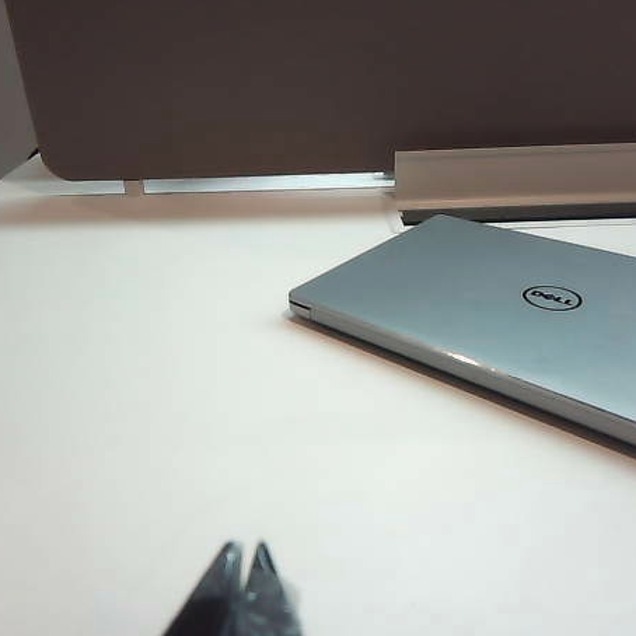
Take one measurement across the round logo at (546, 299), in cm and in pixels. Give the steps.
True size ≈ 4.1 cm
Opposite edges: (524, 299), (582, 299)
Size in the image = 582 - 524 = 58 px
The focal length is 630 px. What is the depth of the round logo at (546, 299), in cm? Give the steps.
Distance = focal length × true size / size in the image = 630 × 4.1 / 58 = 44.5 cm
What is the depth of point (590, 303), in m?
0.457
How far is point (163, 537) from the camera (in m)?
0.309
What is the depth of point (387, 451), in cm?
35.6
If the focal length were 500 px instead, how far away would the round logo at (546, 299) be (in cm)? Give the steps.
Distance = focal length × true size / size in the image = 500 × 4.1 / 58 = 35.3 cm
